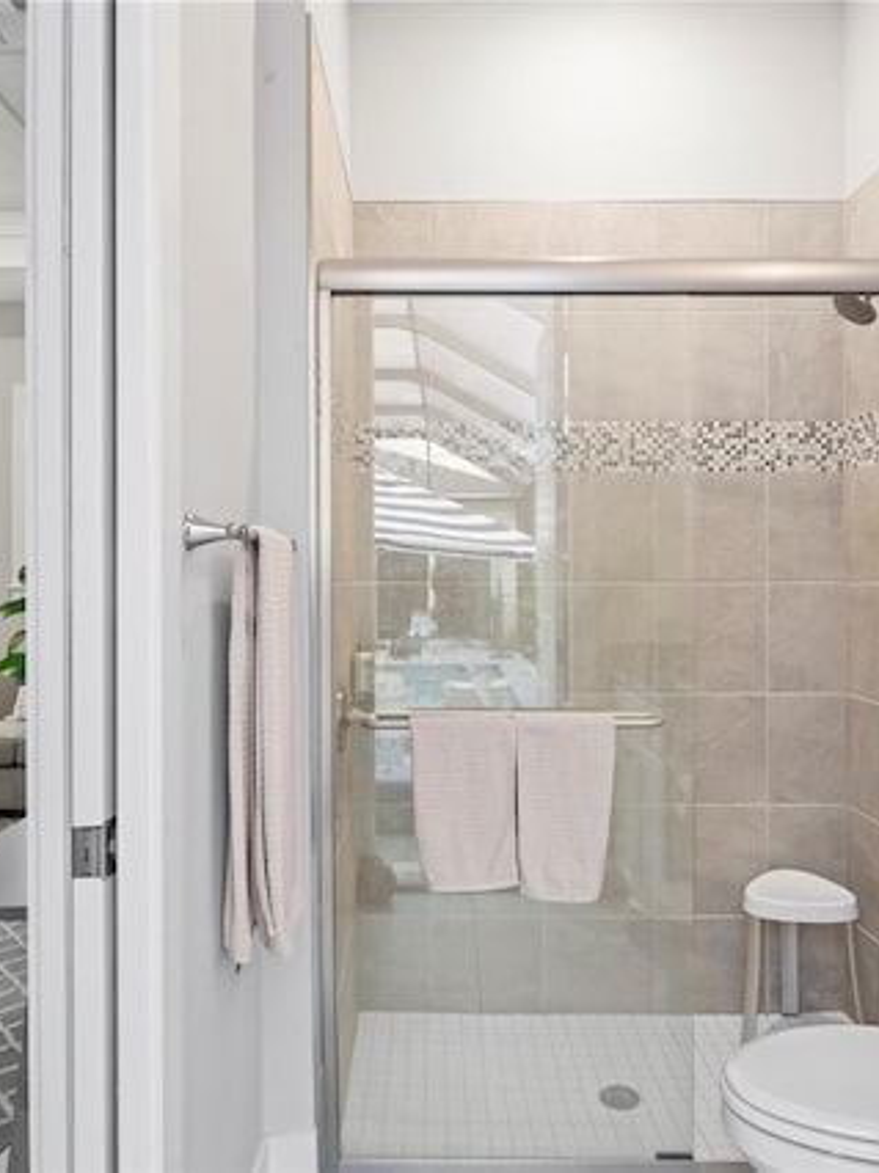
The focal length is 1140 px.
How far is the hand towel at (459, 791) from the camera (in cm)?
230.5
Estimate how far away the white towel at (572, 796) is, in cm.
230.1
